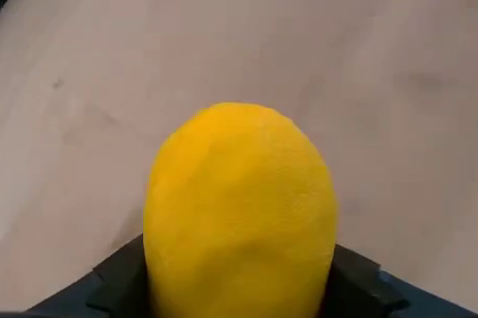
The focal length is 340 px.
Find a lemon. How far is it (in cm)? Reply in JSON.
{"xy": [240, 206], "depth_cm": 7.3}
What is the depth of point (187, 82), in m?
0.162
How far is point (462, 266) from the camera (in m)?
0.161
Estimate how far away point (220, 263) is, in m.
0.072
